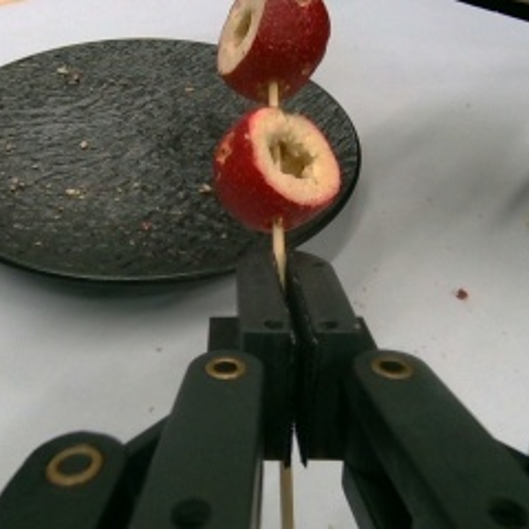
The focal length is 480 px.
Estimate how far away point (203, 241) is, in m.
0.196
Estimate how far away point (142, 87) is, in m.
0.285
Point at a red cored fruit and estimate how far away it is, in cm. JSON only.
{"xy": [278, 179], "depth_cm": 9.8}
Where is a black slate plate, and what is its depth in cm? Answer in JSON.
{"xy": [67, 148], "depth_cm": 24.0}
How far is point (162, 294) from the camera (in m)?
0.193
